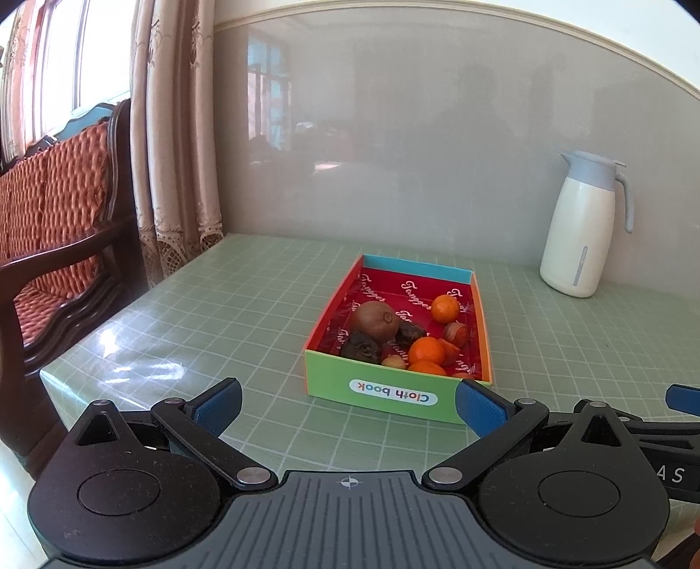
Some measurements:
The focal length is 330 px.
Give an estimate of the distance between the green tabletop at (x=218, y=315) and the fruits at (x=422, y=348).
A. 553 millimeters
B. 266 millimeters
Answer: B.
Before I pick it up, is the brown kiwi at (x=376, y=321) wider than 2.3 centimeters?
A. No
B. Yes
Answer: B.
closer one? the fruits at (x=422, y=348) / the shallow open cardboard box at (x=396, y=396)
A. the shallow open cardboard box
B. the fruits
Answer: A.
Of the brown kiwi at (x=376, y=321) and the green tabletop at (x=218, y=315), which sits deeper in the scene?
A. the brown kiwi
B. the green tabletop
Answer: B.
